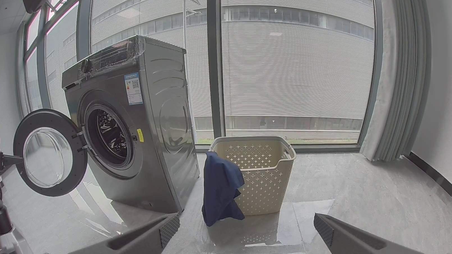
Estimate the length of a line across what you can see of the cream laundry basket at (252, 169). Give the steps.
Real span ~ 41.4 cm
Opposite edges: (252, 136), (254, 214)
Span in the image = sqrt((254 - 252)**2 + (214 - 136)**2) = 78 px
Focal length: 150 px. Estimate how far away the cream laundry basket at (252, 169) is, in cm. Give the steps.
Depth = focal length * real span / span in the image = 150 * 41.4 / 78 = 79.6 cm
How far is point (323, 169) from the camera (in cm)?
106.5
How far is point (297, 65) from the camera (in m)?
1.079
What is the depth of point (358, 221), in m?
0.605
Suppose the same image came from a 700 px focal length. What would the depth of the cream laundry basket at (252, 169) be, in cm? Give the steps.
Depth = focal length * real span / span in the image = 700 * 41.4 / 78 = 371.5 cm
